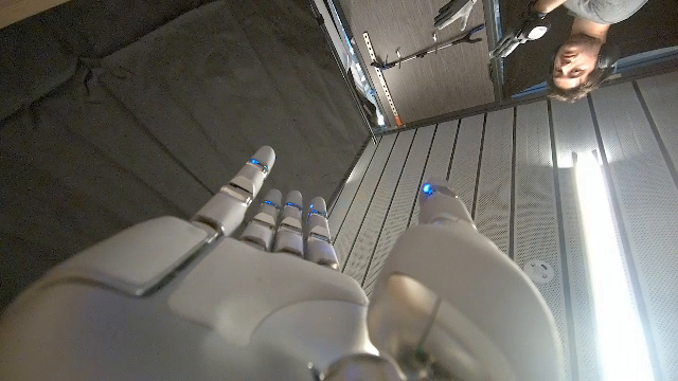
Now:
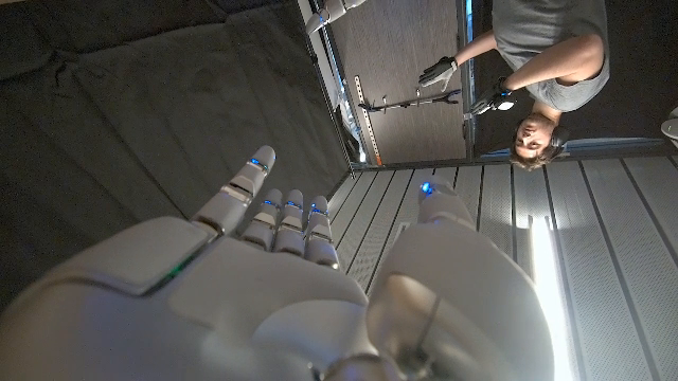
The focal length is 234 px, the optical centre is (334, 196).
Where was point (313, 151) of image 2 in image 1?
[331, 121]
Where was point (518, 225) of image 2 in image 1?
[560, 165]
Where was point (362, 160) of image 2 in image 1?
[381, 123]
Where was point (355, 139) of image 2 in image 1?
[370, 102]
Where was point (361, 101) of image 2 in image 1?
[373, 59]
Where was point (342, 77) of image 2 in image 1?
[350, 37]
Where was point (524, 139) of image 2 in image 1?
[564, 67]
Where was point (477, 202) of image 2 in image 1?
[511, 147]
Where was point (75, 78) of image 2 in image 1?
[101, 83]
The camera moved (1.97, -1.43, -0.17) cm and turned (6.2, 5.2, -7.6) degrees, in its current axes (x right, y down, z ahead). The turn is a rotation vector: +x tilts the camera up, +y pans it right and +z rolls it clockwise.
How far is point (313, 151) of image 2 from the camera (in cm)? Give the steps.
Same point in image 1: (331, 121)
Lens distortion: small
With the camera's turn undone = (331, 121) rotated by (-6.2, -5.2, 7.6) degrees = (318, 147)
Shift in x = 318 - 313 = 5 px, too small to triangulate
Estimated depth ≈ 102.8 cm
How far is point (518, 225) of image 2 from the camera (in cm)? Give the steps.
Same point in image 1: (560, 165)
Lens distortion: small
With the camera's turn undone = (560, 165) rotated by (-6.2, -5.2, 7.6) degrees = (522, 218)
Shift in y = 218 - 225 = -7 px, too small to triangulate
Estimated depth ≈ 129.7 cm
